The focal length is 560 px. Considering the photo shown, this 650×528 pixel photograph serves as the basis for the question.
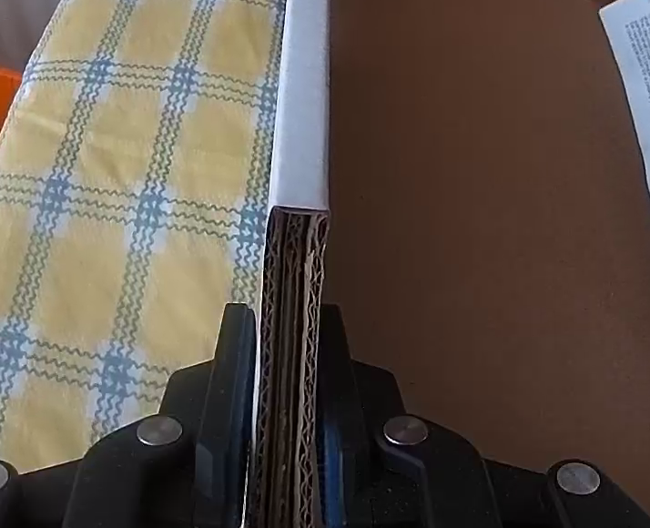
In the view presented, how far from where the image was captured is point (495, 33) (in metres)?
0.198

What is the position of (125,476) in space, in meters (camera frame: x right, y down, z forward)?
(-0.026, 0.029, 0.069)

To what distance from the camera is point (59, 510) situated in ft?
0.225

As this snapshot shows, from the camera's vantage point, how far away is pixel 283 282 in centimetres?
8.8

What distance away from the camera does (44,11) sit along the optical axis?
0.339 metres

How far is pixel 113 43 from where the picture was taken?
171 millimetres

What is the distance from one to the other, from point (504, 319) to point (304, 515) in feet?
0.309

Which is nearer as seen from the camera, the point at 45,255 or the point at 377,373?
the point at 377,373

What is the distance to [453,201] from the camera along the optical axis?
0.533ft

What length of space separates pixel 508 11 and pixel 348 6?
70 millimetres

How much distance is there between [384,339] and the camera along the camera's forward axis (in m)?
0.143

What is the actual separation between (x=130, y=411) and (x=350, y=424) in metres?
0.069

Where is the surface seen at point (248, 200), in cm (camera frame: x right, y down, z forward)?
(-2.2, -1.8, 15.6)

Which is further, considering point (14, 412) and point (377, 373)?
point (14, 412)

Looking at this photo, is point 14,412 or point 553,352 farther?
point 553,352

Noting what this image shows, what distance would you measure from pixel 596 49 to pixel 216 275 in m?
0.181

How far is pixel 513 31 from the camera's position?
0.658ft

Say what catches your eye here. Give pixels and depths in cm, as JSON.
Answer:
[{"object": "shallow open cardboard box", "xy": [467, 187], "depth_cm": 16.6}]
